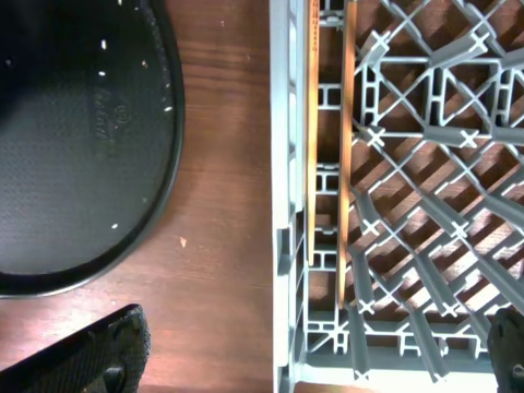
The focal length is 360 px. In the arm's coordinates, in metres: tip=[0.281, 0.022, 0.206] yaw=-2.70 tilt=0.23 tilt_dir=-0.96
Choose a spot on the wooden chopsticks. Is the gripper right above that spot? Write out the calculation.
Wooden chopsticks: pixel (346, 197)
Where the gripper would land: (324, 190)
Gap right in the picture ≈ 0.018 m
Gap up in the picture ≈ -0.005 m
Picture right, in the arm's axes = (cos(yaw), sin(yaw)) = (cos(-2.70), sin(-2.70)) = (-0.904, -0.427)
Picture up, in the arm's axes = (-sin(yaw), cos(yaw)) = (0.427, -0.904)
Move = gap right · picture right + gap up · picture up = 0.018 · (-0.904, -0.427) + (-0.005) · (0.427, -0.904) = (-0.018, -0.003) m
Target = tip + move = (0.281, 0.022) + (-0.018, -0.003) = (0.263, 0.019) m
Length of the move = √((-0.018)² + (-0.003)²) = 0.018 m
Lined up (within 0.02 m)? 0.018 < 0.02, so yes
